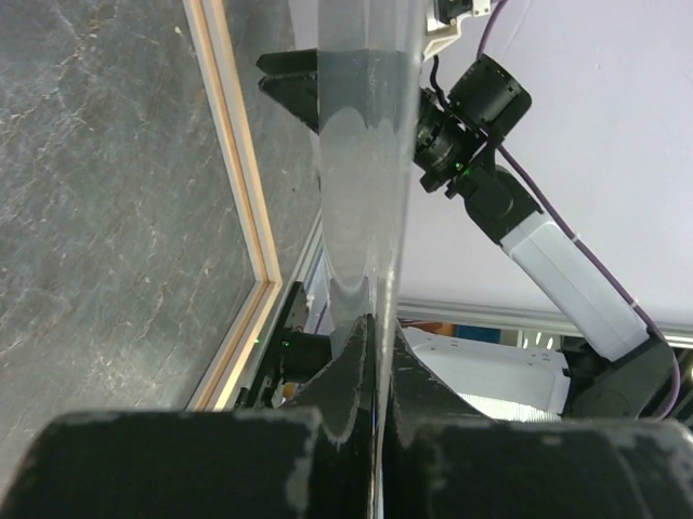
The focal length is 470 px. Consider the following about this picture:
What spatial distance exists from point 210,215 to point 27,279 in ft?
0.588

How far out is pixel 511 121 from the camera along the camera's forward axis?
443 millimetres

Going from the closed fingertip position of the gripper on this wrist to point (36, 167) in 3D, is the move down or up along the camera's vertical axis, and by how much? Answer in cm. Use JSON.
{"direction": "up", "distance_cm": 6.5}

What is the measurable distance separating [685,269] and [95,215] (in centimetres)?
83.1

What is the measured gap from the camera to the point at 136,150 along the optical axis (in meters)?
0.315

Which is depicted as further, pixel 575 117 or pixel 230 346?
pixel 575 117

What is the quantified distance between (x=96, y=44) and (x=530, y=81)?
1.644 feet

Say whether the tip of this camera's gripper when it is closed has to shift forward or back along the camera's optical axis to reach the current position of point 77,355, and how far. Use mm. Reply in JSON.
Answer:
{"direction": "forward", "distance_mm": 130}

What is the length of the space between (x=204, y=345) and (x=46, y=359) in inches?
6.54

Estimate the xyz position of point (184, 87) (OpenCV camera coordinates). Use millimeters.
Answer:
(-120, -128, 358)

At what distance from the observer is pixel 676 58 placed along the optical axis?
531mm

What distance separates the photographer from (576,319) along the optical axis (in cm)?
46.9

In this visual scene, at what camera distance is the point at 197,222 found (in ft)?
1.285

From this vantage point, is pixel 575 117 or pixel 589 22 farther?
pixel 575 117

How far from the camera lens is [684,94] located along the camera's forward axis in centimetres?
55.5

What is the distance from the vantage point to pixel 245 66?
449mm

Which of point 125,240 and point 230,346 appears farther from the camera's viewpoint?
point 230,346

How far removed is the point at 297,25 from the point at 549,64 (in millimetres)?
315

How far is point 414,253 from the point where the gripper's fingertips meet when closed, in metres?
0.710

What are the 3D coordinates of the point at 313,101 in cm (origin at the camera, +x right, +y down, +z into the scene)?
(-2.6, -12.7, 38.0)

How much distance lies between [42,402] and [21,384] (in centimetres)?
1.9

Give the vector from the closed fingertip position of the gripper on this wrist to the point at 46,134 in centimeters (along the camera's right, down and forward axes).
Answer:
(-16.0, -8.2, 9.8)

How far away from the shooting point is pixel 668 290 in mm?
761

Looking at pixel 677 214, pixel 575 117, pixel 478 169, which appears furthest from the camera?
pixel 677 214

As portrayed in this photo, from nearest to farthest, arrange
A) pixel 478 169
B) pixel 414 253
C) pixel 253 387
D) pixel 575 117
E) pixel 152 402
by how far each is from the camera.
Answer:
1. pixel 152 402
2. pixel 478 169
3. pixel 253 387
4. pixel 575 117
5. pixel 414 253

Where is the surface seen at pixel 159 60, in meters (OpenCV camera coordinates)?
(-0.126, -0.136, 0.327)

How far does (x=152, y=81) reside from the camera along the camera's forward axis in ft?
1.054
